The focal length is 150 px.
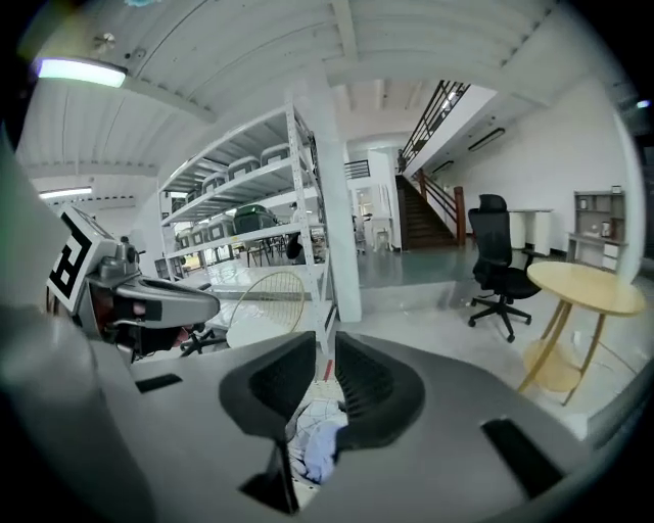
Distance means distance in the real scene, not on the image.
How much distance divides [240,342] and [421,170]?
6032 mm

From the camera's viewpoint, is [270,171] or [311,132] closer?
[270,171]

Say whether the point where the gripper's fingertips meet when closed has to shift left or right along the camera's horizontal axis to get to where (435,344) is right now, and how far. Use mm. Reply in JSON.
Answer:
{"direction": "right", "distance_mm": 850}

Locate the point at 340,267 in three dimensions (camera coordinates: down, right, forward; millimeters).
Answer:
(84, 120, 1407)

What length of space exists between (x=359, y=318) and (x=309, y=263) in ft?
2.895

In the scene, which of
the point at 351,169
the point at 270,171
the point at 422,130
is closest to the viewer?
the point at 270,171

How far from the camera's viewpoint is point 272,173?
1001 mm

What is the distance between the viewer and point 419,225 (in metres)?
3.563

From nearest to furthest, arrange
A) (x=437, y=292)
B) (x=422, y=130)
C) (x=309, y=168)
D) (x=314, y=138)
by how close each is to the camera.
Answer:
(x=309, y=168), (x=314, y=138), (x=437, y=292), (x=422, y=130)

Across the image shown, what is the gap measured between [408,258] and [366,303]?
1.339 m

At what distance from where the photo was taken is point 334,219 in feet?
4.357

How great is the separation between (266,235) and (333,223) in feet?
1.964

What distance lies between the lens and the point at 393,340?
1.128 metres

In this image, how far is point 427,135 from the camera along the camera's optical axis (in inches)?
135.18

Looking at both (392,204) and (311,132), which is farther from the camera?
(392,204)

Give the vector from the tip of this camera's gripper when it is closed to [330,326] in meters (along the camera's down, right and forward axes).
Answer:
(0.562, 0.032, 1.204)

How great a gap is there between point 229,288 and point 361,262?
2.070m

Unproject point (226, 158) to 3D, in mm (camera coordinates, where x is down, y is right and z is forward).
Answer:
(-1001, -1022, 1223)

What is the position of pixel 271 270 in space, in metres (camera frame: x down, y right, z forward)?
(0.133, -0.614, 1.611)

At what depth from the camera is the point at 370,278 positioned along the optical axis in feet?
6.027

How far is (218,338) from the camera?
4.039ft

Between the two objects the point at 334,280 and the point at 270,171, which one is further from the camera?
the point at 334,280

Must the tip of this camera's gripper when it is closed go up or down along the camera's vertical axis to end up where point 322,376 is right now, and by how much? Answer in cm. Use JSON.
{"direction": "down", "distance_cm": 77.1}

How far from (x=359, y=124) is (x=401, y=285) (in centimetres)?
752.3

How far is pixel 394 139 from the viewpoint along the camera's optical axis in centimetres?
576.0

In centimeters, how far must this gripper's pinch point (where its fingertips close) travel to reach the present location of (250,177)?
116.0

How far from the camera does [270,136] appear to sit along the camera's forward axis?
3.555ft
